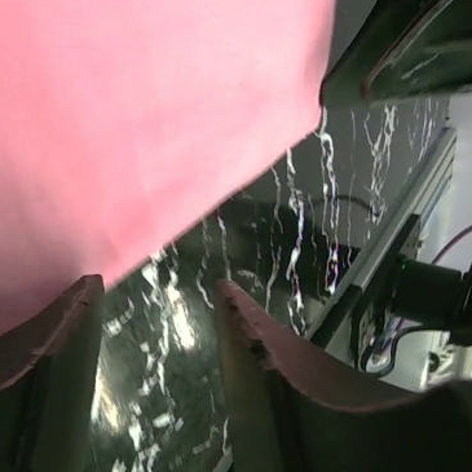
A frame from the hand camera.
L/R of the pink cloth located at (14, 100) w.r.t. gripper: left
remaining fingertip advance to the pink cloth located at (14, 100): 2.6cm
